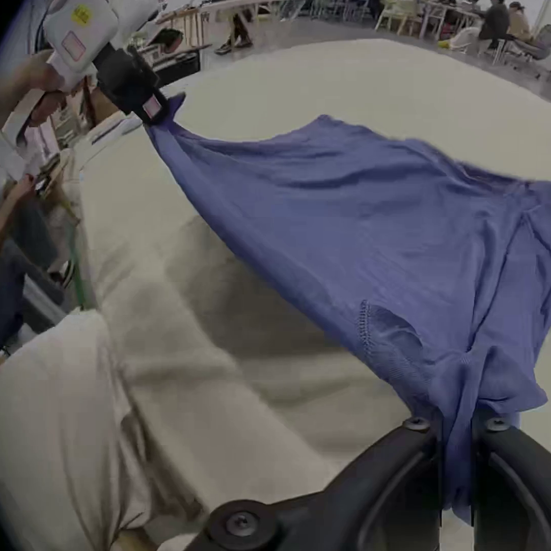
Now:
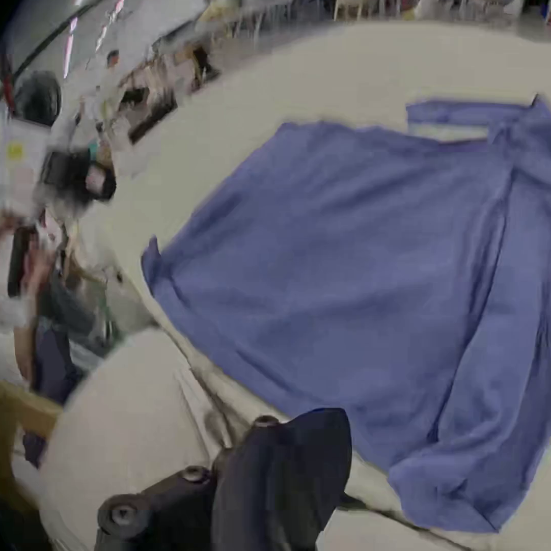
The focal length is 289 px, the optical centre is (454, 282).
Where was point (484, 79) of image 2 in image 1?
[498, 128]
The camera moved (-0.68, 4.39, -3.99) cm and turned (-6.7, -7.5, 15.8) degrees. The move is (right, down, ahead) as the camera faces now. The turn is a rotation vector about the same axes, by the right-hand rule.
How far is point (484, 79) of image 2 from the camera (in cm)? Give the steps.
Match in image 1: (498, 128)
Lens distortion: too large to triangulate
Estimated depth ≈ 75.8 cm
